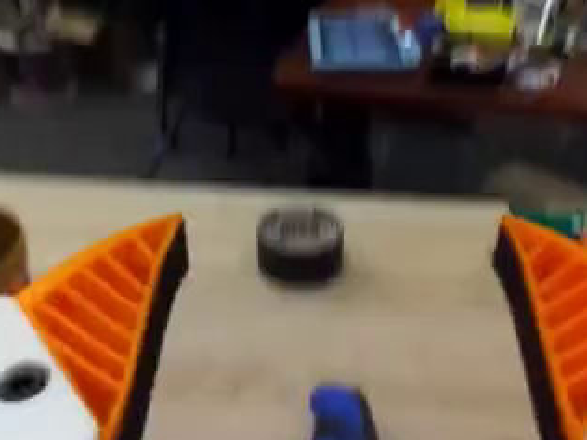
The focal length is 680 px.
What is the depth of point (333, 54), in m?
1.45
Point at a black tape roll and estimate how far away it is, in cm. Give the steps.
Pixel: (301, 231)
Opposite edges: (259, 246), (342, 246)
Apparent size = 342 - 259 = 83 px
Real size ≈ 8.0 cm
Depth = focal length · real size / apparent size = 680 · 8.0 / 83 = 65.5 cm
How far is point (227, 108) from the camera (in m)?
2.18
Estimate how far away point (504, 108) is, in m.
1.36
